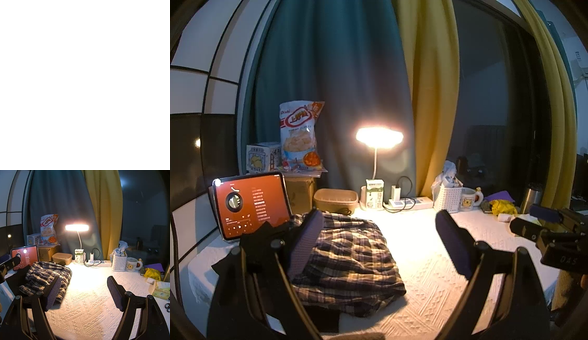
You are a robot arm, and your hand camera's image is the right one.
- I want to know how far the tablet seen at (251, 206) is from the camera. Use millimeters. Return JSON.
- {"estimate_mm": 349}
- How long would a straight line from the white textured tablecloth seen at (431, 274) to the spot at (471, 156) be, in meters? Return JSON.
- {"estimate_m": 0.849}
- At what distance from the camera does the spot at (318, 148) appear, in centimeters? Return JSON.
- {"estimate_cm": 64.7}
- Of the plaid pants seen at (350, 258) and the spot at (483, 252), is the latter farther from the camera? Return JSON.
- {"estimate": false}
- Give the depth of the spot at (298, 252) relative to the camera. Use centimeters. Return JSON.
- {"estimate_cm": 6.8}
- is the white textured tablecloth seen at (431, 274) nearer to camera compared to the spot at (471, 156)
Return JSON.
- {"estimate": true}
